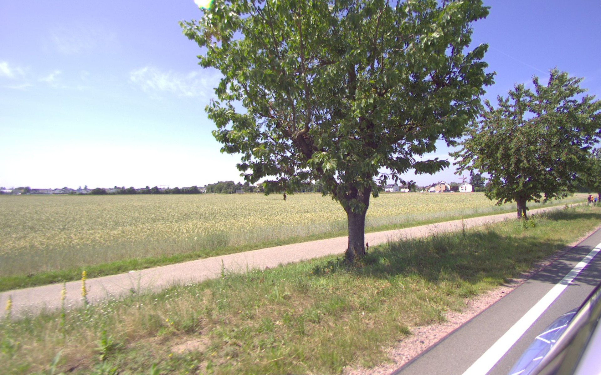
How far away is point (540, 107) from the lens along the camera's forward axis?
58.9 feet

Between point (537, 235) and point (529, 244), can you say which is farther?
point (537, 235)

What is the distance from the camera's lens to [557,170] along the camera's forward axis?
1622cm

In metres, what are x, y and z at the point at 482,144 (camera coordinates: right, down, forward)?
(10.34, -2.13, 17.29)

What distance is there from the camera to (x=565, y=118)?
52.7 feet

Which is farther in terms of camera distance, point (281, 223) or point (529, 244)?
point (281, 223)

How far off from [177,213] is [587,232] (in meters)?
18.7

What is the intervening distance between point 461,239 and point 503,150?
9973 mm

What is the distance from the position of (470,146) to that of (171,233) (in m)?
17.4

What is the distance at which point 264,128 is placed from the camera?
271 inches

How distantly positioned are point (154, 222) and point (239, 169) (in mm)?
8651

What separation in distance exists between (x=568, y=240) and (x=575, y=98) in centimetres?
1076

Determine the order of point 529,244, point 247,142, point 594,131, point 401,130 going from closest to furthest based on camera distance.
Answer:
point 247,142
point 401,130
point 529,244
point 594,131

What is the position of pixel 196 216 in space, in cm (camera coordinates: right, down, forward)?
(-509, 160, 1583)

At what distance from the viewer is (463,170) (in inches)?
785

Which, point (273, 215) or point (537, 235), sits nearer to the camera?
point (537, 235)

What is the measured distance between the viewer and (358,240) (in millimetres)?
14416

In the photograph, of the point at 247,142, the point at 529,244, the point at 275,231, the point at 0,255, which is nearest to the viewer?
the point at 247,142

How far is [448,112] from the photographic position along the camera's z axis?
641 cm

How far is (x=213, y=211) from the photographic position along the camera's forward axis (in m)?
20.2

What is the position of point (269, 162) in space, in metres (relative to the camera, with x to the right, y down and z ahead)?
(-0.56, -0.43, 6.52)

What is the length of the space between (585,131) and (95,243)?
21051 millimetres

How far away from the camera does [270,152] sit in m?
7.69
